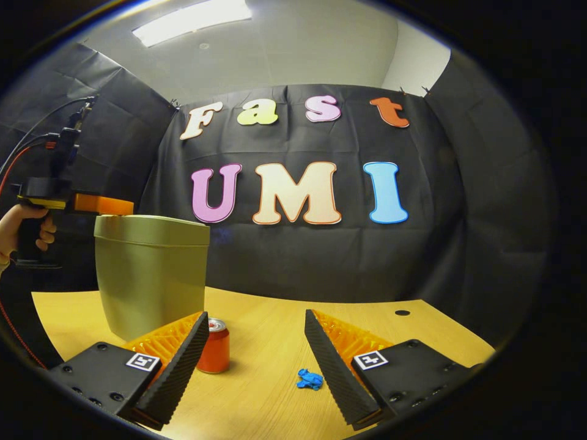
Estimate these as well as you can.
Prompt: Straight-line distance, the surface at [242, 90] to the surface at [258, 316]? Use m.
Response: 1.66 m.

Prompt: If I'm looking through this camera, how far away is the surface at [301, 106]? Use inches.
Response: 36 in.

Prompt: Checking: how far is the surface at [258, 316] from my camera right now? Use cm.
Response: 54 cm.

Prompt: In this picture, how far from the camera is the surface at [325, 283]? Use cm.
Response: 74 cm.

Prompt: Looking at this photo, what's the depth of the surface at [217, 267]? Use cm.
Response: 84 cm.

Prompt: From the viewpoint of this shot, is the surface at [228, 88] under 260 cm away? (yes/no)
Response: Yes.

